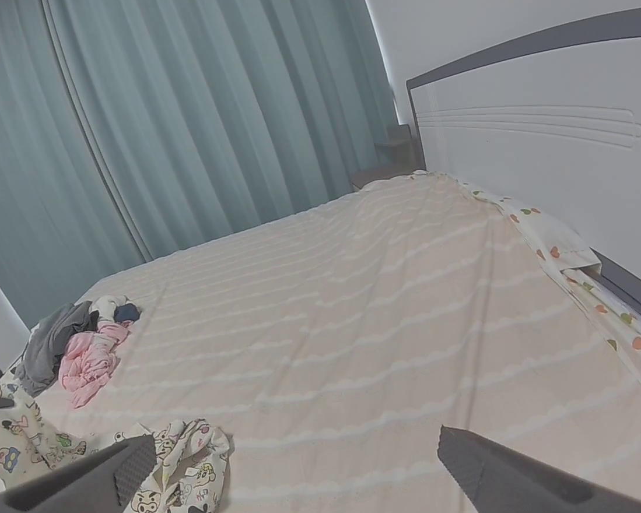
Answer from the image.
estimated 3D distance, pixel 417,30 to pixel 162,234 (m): 1.71
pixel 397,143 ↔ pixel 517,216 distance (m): 1.01
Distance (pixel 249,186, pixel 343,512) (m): 1.65
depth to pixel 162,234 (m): 1.74
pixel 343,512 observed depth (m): 0.26
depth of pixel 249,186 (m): 1.70
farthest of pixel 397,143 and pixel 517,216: pixel 397,143
